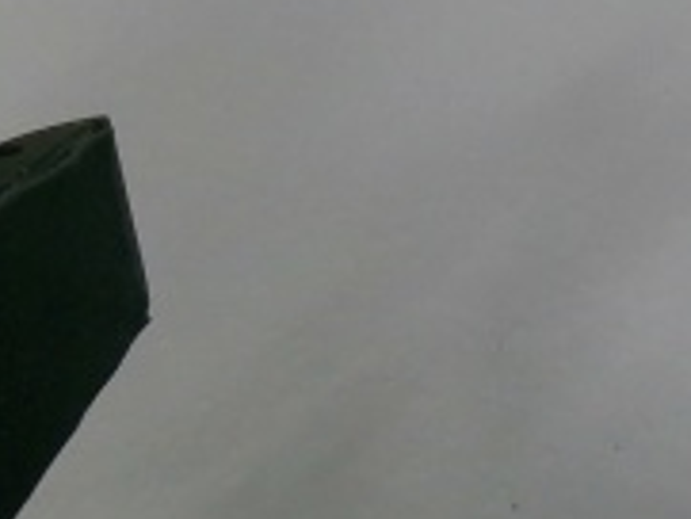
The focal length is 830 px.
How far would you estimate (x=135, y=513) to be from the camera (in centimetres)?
17.1

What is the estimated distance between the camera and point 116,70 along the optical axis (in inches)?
7.74

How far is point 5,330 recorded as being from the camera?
0.248 ft

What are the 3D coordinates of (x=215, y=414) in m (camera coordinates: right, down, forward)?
(-0.025, 0.031, 0.174)

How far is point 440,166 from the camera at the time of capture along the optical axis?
180 mm

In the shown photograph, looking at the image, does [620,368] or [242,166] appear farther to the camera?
[242,166]

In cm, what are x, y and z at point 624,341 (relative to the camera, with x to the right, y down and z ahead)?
(5.7, 1.7, 16.5)

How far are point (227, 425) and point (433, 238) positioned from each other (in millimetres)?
56

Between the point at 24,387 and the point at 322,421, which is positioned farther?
the point at 322,421

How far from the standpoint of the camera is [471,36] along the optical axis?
186 millimetres

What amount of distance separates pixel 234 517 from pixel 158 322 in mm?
42

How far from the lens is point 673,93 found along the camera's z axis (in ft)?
0.577

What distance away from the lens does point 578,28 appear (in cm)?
18.3

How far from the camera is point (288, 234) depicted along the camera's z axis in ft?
0.594

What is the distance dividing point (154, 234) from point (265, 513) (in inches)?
2.46

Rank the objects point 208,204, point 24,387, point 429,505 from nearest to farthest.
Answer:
point 24,387 < point 429,505 < point 208,204

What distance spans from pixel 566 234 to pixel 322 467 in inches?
2.71

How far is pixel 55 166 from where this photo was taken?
82 mm

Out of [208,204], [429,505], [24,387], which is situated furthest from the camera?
[208,204]

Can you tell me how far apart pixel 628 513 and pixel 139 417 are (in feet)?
0.324

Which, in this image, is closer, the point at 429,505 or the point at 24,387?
the point at 24,387

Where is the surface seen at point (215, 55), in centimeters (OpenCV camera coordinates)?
(-2.8, -4.6, 19.4)

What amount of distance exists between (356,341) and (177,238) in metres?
0.044
